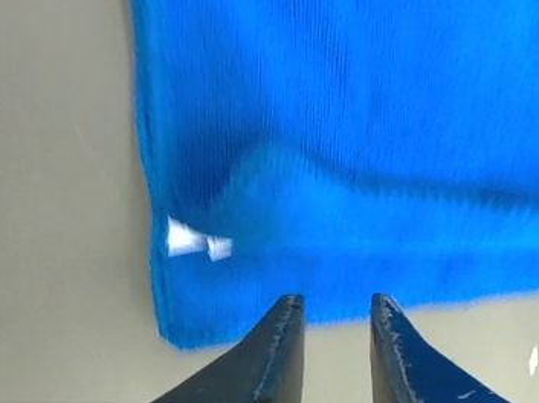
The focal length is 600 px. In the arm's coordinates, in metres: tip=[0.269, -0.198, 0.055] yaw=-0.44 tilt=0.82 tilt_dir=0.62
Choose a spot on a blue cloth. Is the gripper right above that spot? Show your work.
Blue cloth: pixel (461, 83)
Going straight down, the gripper lands at: (279, 276)
Offset right in the picture ~ 0.064 m
Offset up in the picture ~ 0.058 m
Picture right, in the arm's axes = (cos(yaw), sin(yaw)) = (cos(-0.44), sin(-0.44)) = (0.905, -0.426)
Picture up, in the arm's axes = (-sin(yaw), cos(yaw)) = (0.426, 0.905)
Move = offset right * picture right + offset up * picture up = 0.064 * (0.905, -0.426) + 0.058 * (0.426, 0.905) = (0.083, 0.025) m
New position = tip + move = (0.269, -0.198) + (0.083, 0.025) = (0.352, -0.173) m
Length of the move = sqrt(0.083**2 + 0.025**2) = 0.087 m
Lined up (within 0.02 m)? 0.087 >= 0.02, so no
